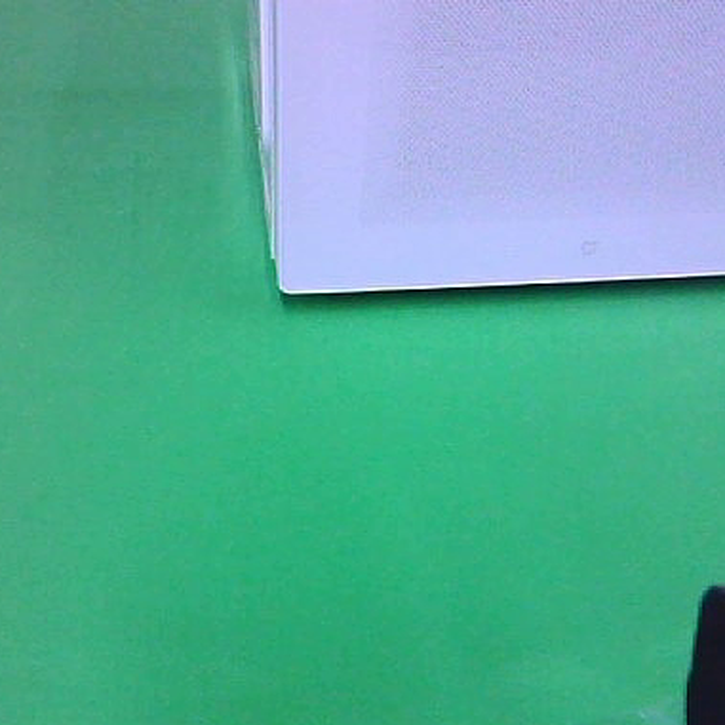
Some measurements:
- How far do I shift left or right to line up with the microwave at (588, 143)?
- 0.151 m right
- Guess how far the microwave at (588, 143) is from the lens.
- About 0.504 m
